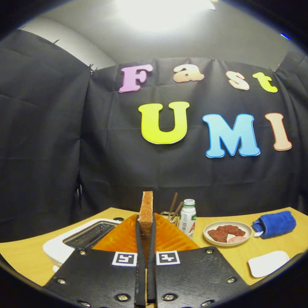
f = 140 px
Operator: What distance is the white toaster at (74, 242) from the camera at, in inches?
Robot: around 7.2 in
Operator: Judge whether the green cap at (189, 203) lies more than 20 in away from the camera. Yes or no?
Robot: no
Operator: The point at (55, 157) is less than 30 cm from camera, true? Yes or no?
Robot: no
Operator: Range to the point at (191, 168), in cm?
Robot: around 74.0 cm
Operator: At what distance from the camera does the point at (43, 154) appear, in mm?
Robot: around 591 mm
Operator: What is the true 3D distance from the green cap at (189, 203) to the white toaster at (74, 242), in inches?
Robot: around 13.4 in
